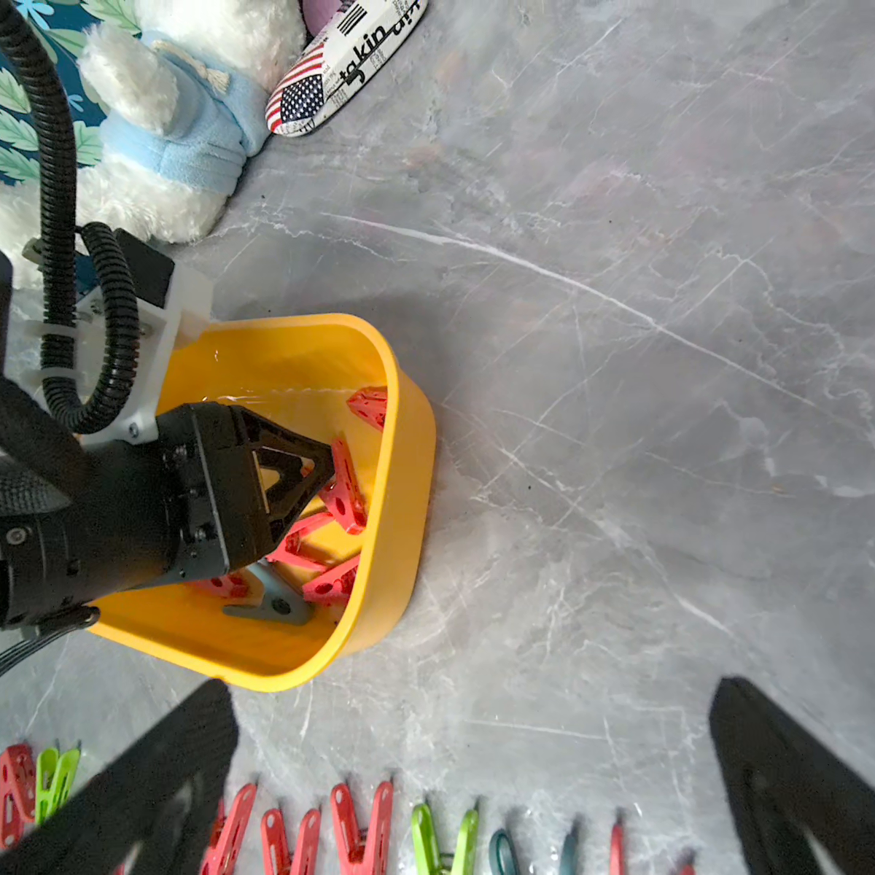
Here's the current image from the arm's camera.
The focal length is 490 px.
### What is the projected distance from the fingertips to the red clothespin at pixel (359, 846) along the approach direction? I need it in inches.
2.5 inches

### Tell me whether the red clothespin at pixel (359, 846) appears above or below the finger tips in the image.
below

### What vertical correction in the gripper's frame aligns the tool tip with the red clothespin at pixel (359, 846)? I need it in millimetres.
185 millimetres down

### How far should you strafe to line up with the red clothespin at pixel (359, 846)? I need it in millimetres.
50 millimetres to the left

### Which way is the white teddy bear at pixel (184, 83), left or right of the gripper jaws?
left

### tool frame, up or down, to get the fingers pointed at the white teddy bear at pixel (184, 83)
up

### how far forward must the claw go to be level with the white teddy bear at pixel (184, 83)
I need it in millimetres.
337 millimetres

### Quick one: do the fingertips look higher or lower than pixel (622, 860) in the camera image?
higher

